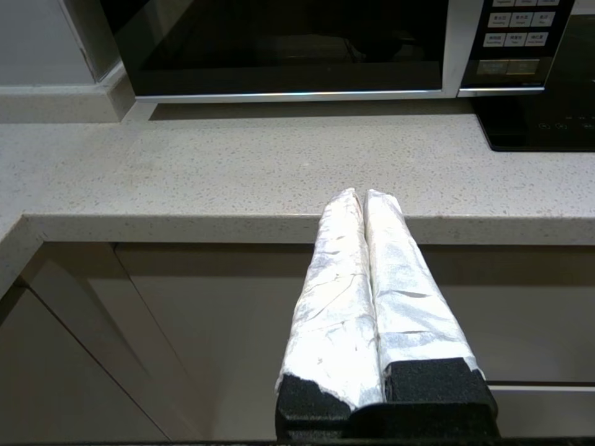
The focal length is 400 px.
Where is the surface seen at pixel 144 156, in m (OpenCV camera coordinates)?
(-0.170, -0.075, 0.464)

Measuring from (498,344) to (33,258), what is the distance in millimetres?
543

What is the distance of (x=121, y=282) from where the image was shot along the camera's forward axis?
1.624 ft

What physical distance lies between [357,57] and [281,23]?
0.089m

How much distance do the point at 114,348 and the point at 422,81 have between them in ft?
1.776

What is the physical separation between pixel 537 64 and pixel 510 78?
0.029 m

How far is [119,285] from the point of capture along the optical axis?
1.647ft

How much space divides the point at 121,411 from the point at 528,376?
0.597 metres

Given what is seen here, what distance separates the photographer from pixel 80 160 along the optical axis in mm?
470

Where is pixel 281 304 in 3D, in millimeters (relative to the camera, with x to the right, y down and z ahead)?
(-19, 96, 481)

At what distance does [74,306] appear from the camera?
1.658 ft

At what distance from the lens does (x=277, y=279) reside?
450 millimetres

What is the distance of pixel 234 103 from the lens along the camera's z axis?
1.607 feet

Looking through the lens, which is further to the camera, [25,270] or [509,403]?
[509,403]

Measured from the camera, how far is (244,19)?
42.5 centimetres

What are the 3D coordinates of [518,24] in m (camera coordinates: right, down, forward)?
(0.228, -0.206, 0.404)

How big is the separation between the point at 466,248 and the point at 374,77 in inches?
8.57

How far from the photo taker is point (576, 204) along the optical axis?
0.353 meters

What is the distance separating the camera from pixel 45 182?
1.466ft

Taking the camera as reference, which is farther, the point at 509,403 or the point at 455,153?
the point at 509,403
